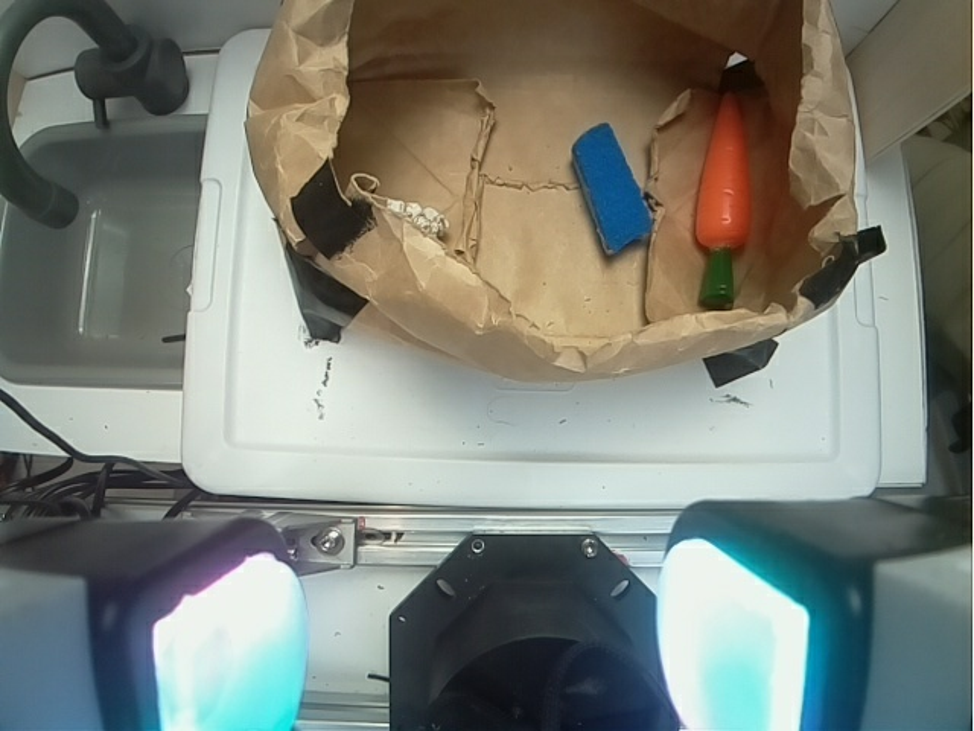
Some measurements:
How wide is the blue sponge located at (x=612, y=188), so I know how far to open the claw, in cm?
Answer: around 2.9 centimeters
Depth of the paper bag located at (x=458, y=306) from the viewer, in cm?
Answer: around 17.3 centimeters
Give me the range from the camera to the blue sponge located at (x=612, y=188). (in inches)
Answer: around 11.1 inches
